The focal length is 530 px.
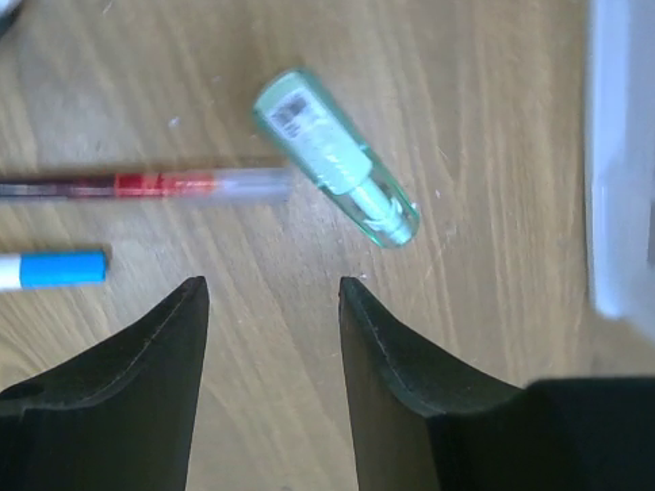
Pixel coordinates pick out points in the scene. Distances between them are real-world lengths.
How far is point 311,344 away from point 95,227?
10.9 centimetres

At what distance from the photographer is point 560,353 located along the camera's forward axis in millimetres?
280

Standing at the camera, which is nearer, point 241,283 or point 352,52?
point 352,52

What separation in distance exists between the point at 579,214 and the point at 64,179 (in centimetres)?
21.7

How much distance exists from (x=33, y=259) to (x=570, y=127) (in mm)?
221

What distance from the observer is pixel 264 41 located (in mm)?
185

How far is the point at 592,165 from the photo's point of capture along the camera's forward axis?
22.7 centimetres

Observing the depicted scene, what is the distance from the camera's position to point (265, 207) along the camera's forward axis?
0.214 metres

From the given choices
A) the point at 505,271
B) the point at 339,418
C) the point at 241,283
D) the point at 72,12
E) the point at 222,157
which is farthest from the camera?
the point at 339,418

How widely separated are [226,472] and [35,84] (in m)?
0.207

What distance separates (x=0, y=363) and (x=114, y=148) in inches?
4.45

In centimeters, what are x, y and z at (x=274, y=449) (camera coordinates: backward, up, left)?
(-27.5, -10.4, 2.8)

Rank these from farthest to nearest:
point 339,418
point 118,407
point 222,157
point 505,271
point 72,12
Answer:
point 339,418, point 505,271, point 222,157, point 72,12, point 118,407

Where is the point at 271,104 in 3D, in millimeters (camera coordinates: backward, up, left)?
(-182, 49, 20)

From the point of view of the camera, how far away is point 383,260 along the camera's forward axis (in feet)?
0.774

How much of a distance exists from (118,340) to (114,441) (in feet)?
0.098

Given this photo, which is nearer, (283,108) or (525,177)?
(283,108)

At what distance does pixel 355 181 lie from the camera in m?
0.201

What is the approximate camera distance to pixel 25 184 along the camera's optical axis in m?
0.186

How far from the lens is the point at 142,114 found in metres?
0.188

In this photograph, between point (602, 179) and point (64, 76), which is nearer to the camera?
point (64, 76)

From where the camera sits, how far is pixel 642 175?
0.206m

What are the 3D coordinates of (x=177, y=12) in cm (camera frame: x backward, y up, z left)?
(-17.5, 8.0, 5.1)
